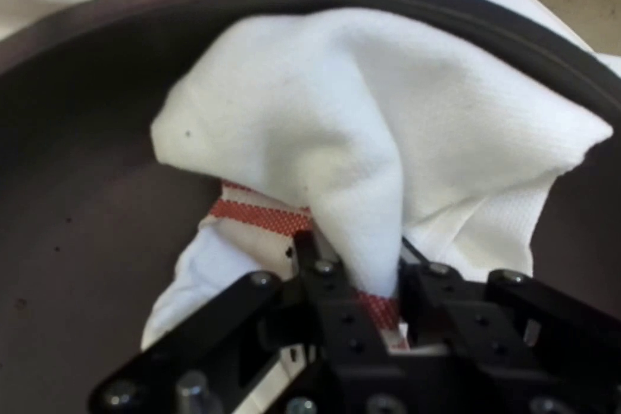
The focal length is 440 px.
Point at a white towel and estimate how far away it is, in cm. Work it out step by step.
Pixel: (325, 104)
Endpoints: (333, 10), (388, 297)
Apparent span = sqrt((388 - 333)^2 + (297 - 10)^2) = 292 px
Physical span ≈ 8.9 cm
Distance = focal length * physical span / apparent span = 440 * 8.9 / 292 = 13.4 cm
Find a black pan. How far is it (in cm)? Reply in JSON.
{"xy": [62, 313], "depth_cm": 17.4}
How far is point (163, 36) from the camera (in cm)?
12.8
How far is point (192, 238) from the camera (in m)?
0.173
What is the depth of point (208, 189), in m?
0.169
